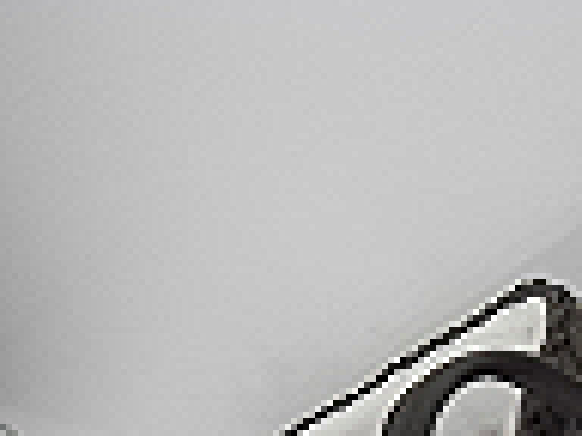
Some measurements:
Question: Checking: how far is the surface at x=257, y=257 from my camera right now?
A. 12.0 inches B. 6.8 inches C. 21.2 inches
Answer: C. 21.2 inches

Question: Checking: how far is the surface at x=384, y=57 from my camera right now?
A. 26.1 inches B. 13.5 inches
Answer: B. 13.5 inches

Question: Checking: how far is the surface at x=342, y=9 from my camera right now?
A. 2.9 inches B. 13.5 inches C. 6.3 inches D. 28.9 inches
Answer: B. 13.5 inches

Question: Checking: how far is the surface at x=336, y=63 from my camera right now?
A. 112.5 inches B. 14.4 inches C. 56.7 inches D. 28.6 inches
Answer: B. 14.4 inches

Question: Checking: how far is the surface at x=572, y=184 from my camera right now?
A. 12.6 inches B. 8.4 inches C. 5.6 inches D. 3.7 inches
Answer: A. 12.6 inches

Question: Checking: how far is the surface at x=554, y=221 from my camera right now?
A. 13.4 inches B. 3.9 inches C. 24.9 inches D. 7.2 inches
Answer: A. 13.4 inches

